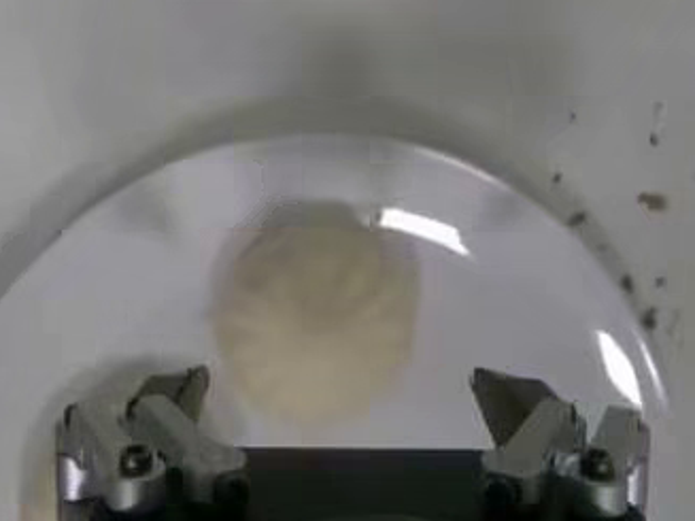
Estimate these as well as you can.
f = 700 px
Looking at this photo, what's the depth of the baozi located at (317, 313), in inches? Return JSON.
Answer: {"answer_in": 11.3}
is the point at (128, 9) closer than 30 in to the camera
Return JSON.
Answer: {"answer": true}
From where this photo was taken, how far away is the point at (598, 11), in inches? Return JSON.
Answer: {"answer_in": 12.2}
How far does the camera sit from the point at (664, 481), in inches? Return JSON.
Answer: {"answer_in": 12.6}
For the log: distance between the point at (28, 494) and the baozi located at (317, 313), in inches? Return JSON.
Answer: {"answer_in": 5.2}
